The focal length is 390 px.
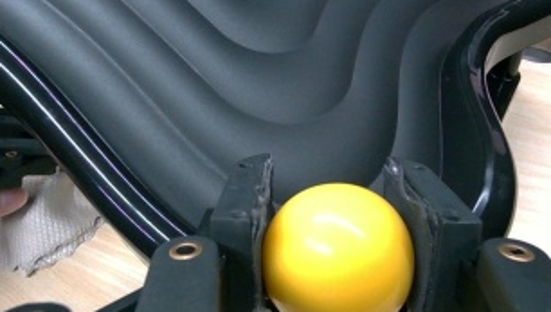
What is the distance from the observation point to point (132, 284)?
0.238m

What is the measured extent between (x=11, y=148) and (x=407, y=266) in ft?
0.741

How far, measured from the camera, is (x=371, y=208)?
0.276ft

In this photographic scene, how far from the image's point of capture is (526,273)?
62 millimetres

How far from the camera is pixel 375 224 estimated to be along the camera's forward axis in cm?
8.2

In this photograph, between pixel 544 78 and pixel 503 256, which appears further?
pixel 544 78

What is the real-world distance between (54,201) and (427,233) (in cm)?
24.4

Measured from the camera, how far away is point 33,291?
9.67 inches

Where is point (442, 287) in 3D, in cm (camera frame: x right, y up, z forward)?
(3.3, -2.6, 7.6)

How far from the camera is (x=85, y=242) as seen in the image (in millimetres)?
264

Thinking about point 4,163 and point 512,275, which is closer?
point 512,275

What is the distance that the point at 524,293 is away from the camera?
0.058 meters

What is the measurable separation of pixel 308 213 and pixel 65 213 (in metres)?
0.225

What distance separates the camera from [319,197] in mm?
87

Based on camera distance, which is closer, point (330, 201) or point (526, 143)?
point (330, 201)

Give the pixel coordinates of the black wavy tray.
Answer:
[256, 58]

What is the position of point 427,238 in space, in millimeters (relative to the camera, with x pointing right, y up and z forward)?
(31, -17, 77)

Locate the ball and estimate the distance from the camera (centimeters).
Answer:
(339, 258), 7.8 centimeters
